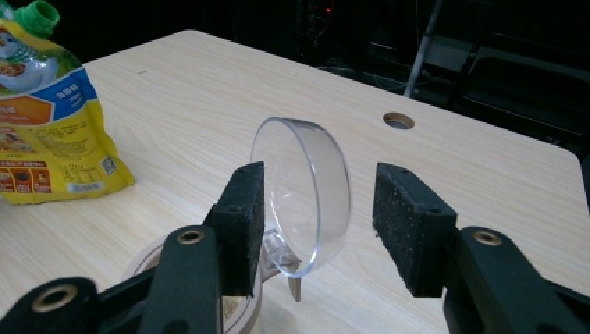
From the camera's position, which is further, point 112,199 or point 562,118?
point 562,118

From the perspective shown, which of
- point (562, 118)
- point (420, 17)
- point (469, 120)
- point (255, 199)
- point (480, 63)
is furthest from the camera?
point (420, 17)

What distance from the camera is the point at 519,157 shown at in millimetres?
433

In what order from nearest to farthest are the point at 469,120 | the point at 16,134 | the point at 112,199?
the point at 16,134, the point at 112,199, the point at 469,120

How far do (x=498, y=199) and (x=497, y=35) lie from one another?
0.822 m

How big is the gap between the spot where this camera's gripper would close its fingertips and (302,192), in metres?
0.061

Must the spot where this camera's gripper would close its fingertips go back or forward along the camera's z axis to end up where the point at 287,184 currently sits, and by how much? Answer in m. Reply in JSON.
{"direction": "forward", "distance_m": 0.066}

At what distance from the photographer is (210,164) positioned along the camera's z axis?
14.96 inches

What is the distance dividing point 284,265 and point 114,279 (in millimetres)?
191

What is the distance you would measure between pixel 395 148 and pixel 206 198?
0.266 m

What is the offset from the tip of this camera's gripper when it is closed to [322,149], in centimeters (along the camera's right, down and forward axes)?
(0.3, -1.4, 1.7)

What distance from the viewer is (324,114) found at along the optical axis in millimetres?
480

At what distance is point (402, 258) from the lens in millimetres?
83

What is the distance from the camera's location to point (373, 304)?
0.865 ft

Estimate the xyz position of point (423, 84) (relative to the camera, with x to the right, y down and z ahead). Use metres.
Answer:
(0.748, -0.477, 1.745)

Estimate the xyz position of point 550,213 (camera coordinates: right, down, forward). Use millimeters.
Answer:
(304, 56, 357)

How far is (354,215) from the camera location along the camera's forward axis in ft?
1.102

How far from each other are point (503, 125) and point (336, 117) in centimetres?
83.5

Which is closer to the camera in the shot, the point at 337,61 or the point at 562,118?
the point at 562,118

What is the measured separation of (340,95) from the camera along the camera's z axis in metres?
0.531

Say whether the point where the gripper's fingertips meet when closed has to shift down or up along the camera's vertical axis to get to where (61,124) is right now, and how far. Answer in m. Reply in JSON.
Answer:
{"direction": "up", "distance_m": 0.044}

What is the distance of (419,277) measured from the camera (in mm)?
76

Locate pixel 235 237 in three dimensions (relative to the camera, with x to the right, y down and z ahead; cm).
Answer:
(-1.4, 1.7, 7.2)

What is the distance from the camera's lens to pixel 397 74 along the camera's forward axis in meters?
2.007

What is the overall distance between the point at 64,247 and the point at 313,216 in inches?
10.34

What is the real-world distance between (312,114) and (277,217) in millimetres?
318
